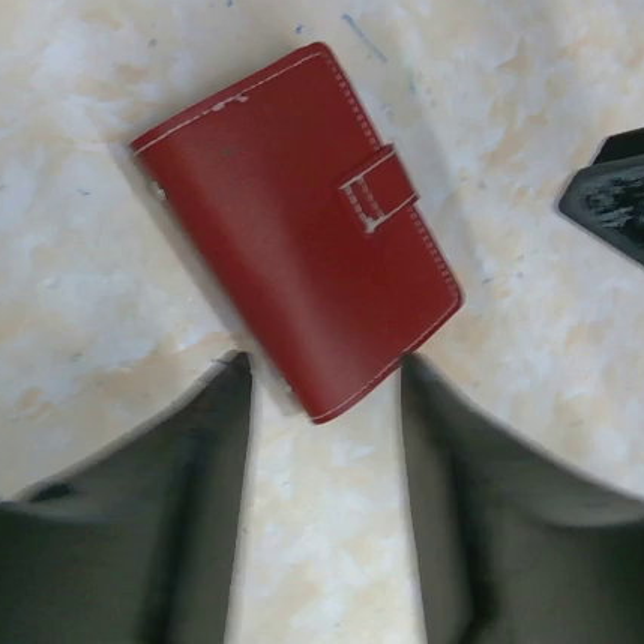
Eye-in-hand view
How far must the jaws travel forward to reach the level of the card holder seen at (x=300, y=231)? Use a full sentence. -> Along where the gripper points, the separation between its tips and the card holder seen at (x=300, y=231) is 6.3 cm.
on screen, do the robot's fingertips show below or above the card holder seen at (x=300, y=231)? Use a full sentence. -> In the photo, the robot's fingertips are below the card holder seen at (x=300, y=231).
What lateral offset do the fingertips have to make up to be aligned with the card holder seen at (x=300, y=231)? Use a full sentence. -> The lateral shift required before the jaws line up with the card holder seen at (x=300, y=231) is 0.7 cm to the left.
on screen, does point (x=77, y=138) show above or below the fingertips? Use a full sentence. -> In the picture, point (x=77, y=138) is above the fingertips.
